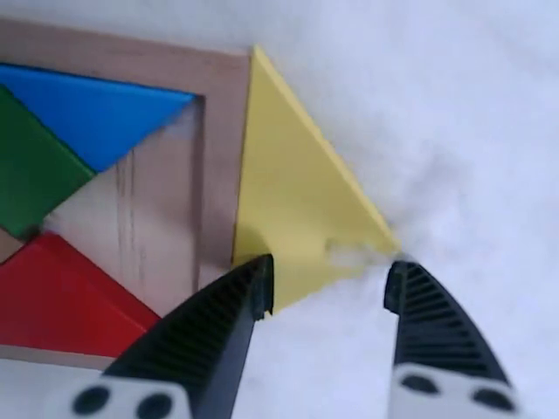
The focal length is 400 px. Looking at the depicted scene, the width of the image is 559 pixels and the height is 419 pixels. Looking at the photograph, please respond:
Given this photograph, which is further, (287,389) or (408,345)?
(287,389)

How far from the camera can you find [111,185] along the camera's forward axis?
12.6cm

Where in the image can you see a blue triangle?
[97, 105]

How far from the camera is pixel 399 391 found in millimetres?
74

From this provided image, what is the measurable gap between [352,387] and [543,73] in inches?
5.51

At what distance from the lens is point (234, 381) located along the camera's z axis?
4.05 inches

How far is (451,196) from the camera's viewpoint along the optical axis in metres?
0.121

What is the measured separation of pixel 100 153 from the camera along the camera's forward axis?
115 mm

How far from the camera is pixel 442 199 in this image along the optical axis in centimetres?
12.2

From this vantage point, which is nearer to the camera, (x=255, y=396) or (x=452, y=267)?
(x=452, y=267)

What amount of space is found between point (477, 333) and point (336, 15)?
8.0cm

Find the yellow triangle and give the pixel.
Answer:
(293, 201)

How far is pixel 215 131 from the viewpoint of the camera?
0.368 ft

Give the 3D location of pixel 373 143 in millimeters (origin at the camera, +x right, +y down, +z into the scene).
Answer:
(28, -17, 114)

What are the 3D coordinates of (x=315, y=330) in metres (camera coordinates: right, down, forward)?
(0.016, 0.050, 0.156)

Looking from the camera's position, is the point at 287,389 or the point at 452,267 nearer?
the point at 452,267

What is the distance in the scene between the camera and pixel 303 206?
12.4cm

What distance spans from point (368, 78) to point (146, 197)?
7.6 cm

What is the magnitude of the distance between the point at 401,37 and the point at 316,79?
22 mm
